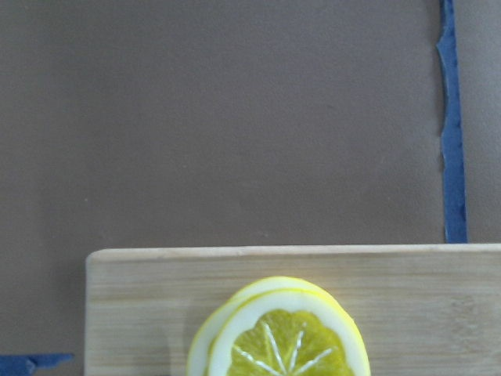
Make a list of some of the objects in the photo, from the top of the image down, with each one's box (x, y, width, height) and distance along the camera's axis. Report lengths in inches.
blue tape strip: [437, 0, 31, 243], 6.6 in
wooden cutting board: [85, 244, 416, 132], 5.9 in
yellow lemon slice: [186, 276, 145, 100], 5.2 in
yellow lemon slice: [207, 288, 163, 88], 4.9 in

